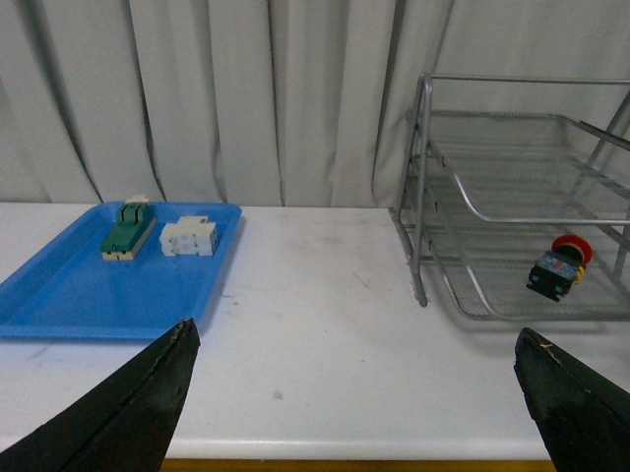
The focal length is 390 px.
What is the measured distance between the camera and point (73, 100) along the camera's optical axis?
631mm

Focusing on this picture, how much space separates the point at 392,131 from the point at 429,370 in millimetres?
405

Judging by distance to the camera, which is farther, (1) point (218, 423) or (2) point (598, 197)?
(2) point (598, 197)

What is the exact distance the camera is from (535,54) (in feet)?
1.960

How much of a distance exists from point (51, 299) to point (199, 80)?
15.00 inches

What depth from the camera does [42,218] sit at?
0.692 meters

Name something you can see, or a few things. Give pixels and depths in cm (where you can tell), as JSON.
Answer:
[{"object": "white terminal block", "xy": [188, 237], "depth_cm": 59.3}, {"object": "rack", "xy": [422, 255]}, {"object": "flat blue tray", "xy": [60, 296], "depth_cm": 51.5}, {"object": "green-and-cream component", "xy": [129, 234], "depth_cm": 60.3}]

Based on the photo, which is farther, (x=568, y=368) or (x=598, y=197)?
(x=598, y=197)

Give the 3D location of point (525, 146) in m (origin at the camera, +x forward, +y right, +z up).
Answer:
(0.672, 0.363, 0.165)

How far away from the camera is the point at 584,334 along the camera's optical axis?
0.482m

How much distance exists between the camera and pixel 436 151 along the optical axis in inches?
19.26

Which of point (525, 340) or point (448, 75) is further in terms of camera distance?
point (448, 75)

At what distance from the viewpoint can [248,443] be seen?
348mm

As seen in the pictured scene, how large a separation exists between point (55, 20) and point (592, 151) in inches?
33.78

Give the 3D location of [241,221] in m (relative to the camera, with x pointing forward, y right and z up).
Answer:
(0.702, -0.130, 0.036)

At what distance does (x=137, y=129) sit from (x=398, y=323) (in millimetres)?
528

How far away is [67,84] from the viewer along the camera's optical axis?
61.7 cm

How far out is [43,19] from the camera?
57.5cm
